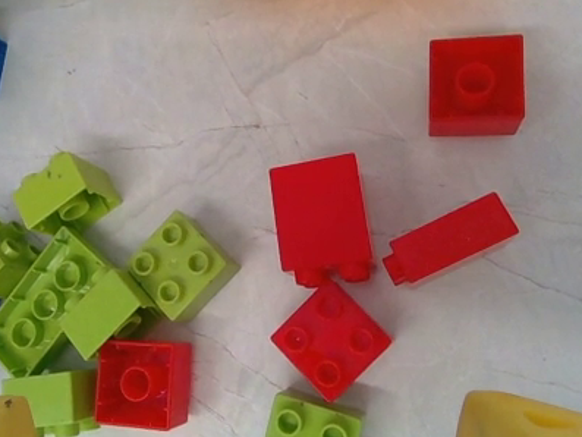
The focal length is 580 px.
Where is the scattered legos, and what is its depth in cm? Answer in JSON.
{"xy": [169, 267], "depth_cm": 22.8}
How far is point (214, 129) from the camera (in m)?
0.26
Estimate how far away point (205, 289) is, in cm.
22.6
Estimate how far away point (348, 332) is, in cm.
20.6
